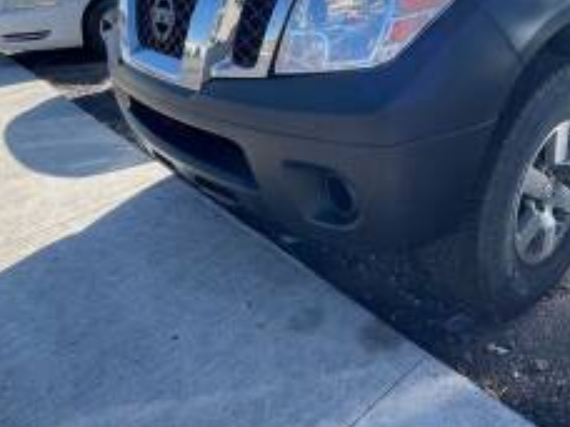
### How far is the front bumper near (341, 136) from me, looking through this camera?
Estimated at 2.28 metres.

